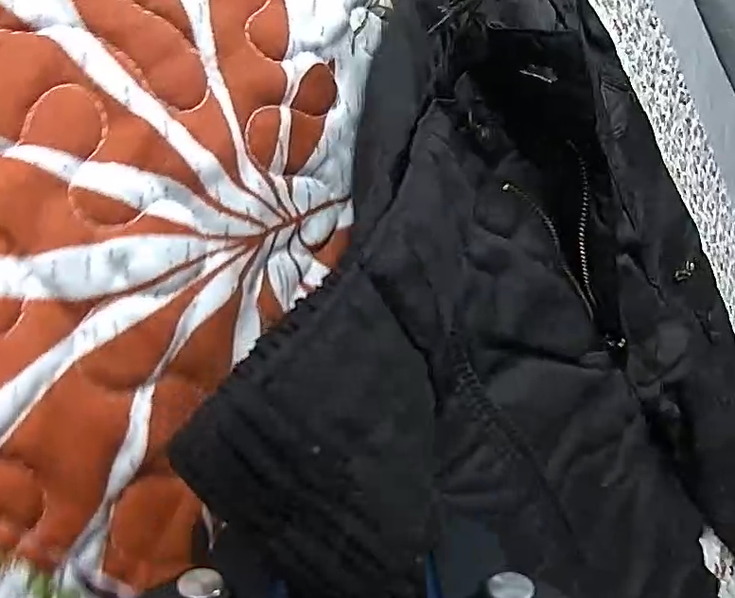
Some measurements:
(1) What is the depth value of point (725, 143)? Report lengths in m.
Solution: 0.652
(2) Along the camera's viewing axis, how much farther is point (418, 79) than point (92, 105)? Report lengths in m.
Solution: 0.062
(3) Let me know the depth of point (403, 514). Report lengths in m.
Solution: 0.098
(4) Is it the case that point (704, 43) is closer to the camera than point (172, 498)? Return a boolean.
Solution: False
(5) Find the depth of point (130, 31). Report lengths in m.
Solution: 0.115
